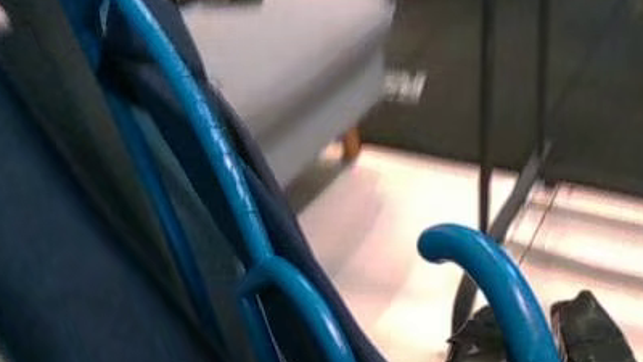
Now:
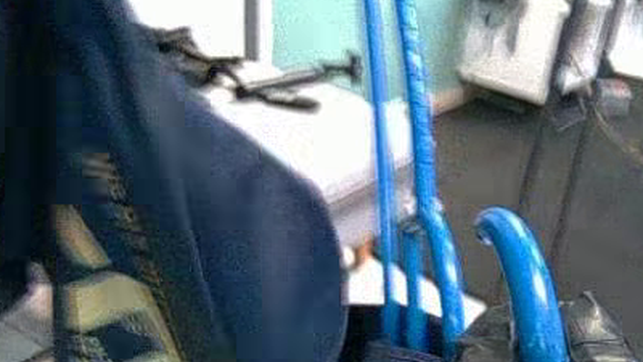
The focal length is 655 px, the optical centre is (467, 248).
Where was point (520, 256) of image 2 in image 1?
moved
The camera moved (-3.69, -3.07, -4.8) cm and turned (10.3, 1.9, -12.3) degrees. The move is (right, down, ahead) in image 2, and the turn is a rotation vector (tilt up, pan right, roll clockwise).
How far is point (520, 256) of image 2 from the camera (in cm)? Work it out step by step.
Same point in image 1: it moved, so can't triangulate
Depth by eye ≈ 9.0 cm
